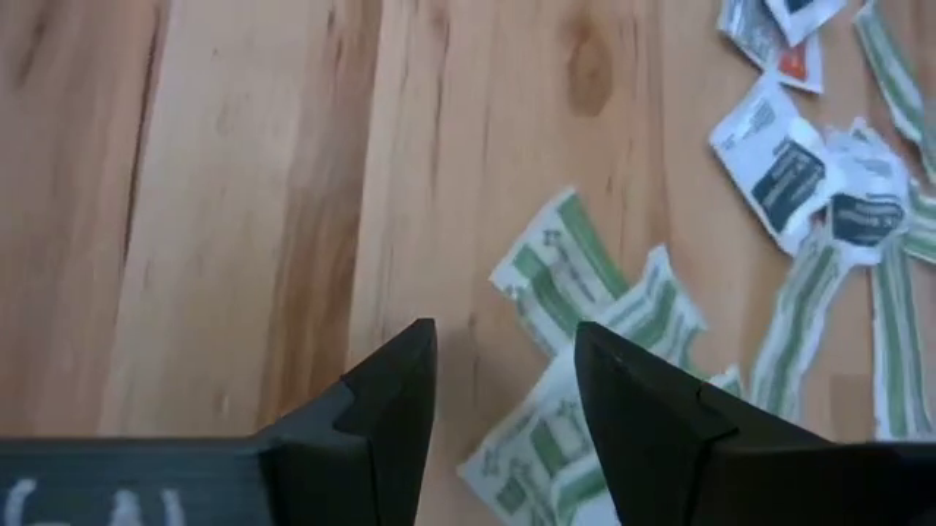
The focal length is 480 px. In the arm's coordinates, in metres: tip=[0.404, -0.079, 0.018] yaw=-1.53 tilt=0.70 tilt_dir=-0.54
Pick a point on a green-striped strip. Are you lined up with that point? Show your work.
Green-striped strip: pixel (574, 214)
Going straight down, the gripper lands at: (493, 351)
Gap right in the image ≈ 0.020 m
Gap up in the image ≈ 0.036 m
Image right, in the arm's axes = (cos(yaw), sin(yaw)) = (cos(-1.53), sin(-1.53)) = (0.041, -0.999)
Image up, in the arm's axes = (-sin(yaw), cos(yaw)) = (0.999, 0.041)
Move = gap right × image right + gap up × image up = 0.020 × (0.041, -0.999) + 0.036 × (0.999, 0.041) = (0.037, -0.019) m
Goal = tip + move = (0.404, -0.079) + (0.037, -0.019) = (0.441, -0.098) m
Distance to move = √(0.037² + (-0.019)²) = 0.042 m
Lined up (within 0.02 m)? 0.042 ≥ 0.02, so no
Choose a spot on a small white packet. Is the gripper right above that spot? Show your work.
Small white packet: pixel (768, 145)
Going straight down, the gripper lands at: (493, 351)
Gap right in the image ≈ 0.110 m
Gap up in the image ≈ 0.076 m
Image right, in the arm's axes = (cos(yaw), sin(yaw)) = (cos(-1.53), sin(-1.53)) = (0.041, -0.999)
Image up, in the arm's axes = (-sin(yaw), cos(yaw)) = (0.999, 0.041)
Move = gap right × image right + gap up × image up = 0.110 × (0.041, -0.999) + 0.076 × (0.999, 0.041) = (0.080, -0.107) m
Goal = tip + move = (0.404, -0.079) + (0.080, -0.107) = (0.484, -0.186) m
Distance to move = √(0.080² + (-0.107)²) = 0.134 m
Lined up (within 0.02 m)? 0.134 ≥ 0.02, so no
